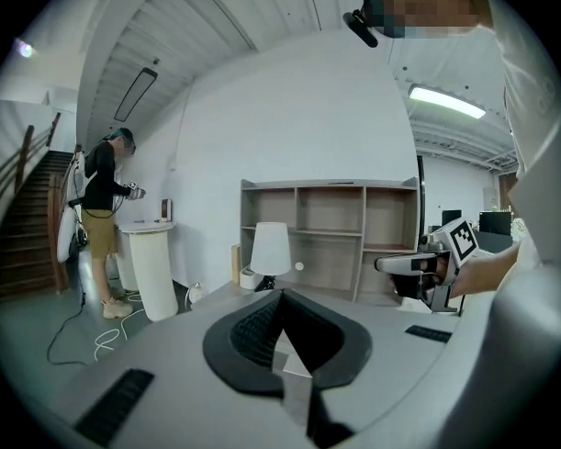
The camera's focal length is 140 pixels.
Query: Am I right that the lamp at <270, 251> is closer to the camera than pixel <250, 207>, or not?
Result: yep
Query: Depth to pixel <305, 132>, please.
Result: 74.9cm
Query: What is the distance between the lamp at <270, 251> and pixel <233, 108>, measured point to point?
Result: 119.8cm
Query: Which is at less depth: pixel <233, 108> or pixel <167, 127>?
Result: pixel <233, 108>
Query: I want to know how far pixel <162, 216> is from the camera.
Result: 118.1cm
